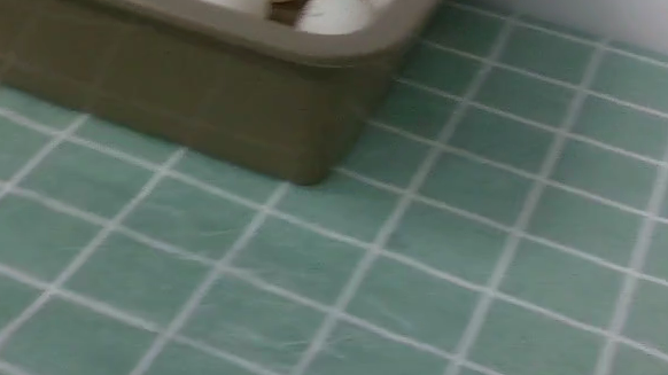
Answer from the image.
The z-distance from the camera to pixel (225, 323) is 37.7 centimeters.
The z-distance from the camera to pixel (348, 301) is 39.1 centimeters.
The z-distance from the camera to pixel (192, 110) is 42.7 centimeters.
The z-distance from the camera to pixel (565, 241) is 42.9 centimeters.
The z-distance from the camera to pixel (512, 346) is 38.0 centimeters.
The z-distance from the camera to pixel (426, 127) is 48.2 centimeters.
